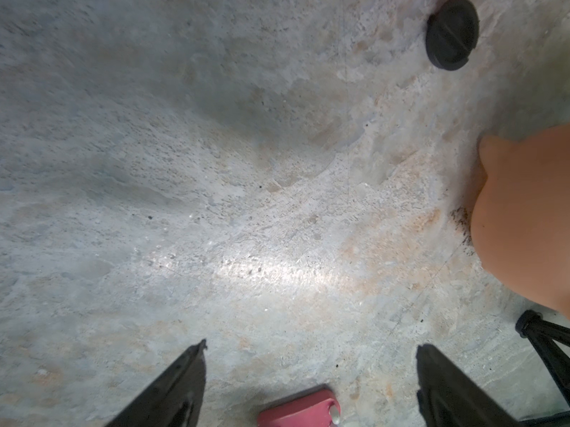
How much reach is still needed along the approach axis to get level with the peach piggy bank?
Approx. 5.6 cm

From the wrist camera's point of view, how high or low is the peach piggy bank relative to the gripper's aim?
Up by 3.0 cm

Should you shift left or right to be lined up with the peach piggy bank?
Right

